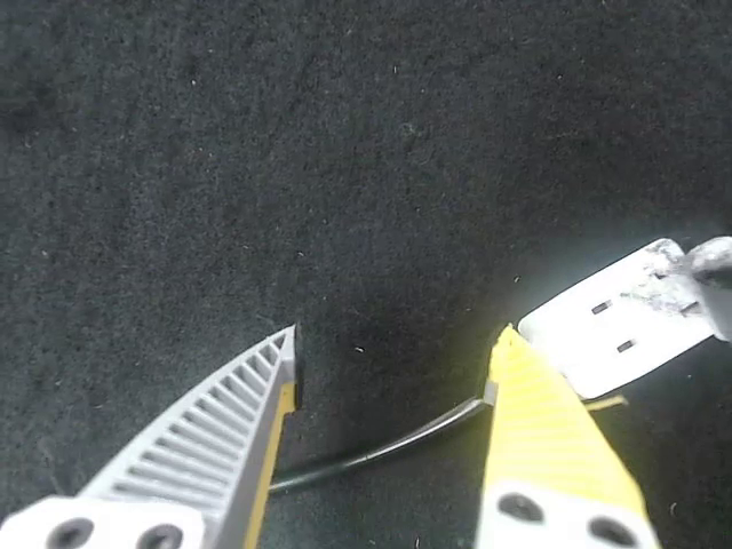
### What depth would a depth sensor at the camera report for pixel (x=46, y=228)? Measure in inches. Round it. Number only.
6

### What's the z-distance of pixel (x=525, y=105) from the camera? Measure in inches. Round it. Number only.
6

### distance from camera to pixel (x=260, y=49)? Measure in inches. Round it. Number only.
6

